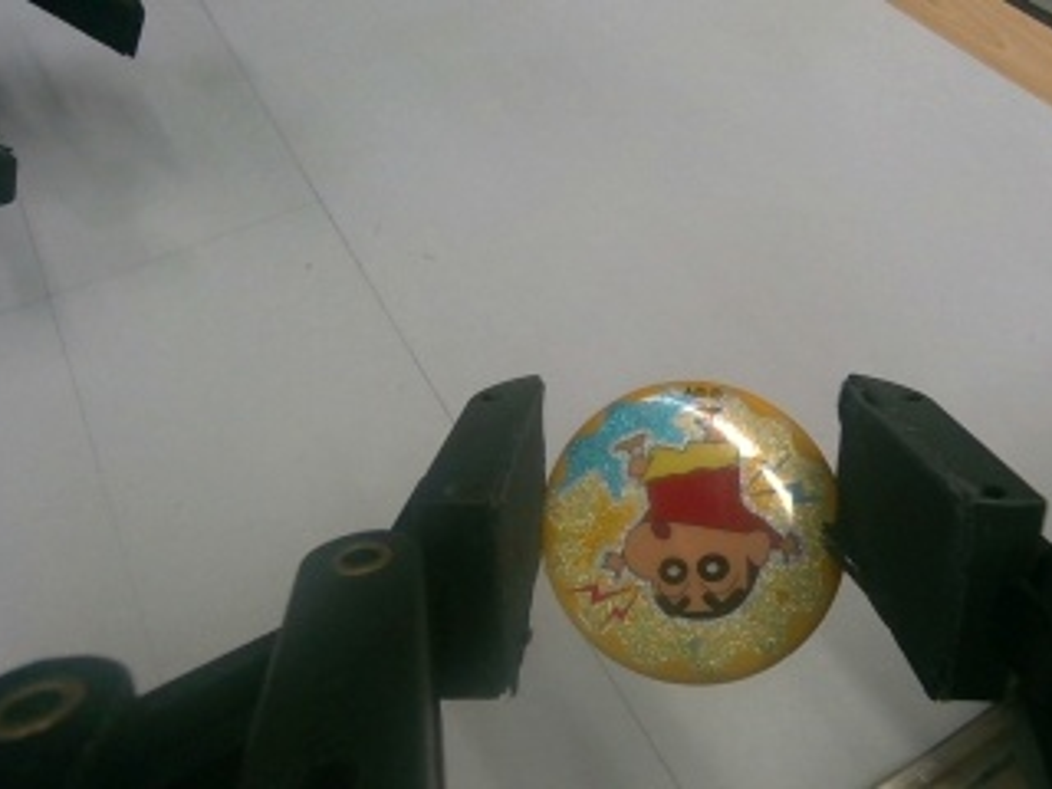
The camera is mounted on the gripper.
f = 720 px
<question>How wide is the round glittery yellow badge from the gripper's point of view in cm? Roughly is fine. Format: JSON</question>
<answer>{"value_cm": 3}</answer>
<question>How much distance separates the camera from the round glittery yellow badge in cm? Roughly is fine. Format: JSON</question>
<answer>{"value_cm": 8}</answer>
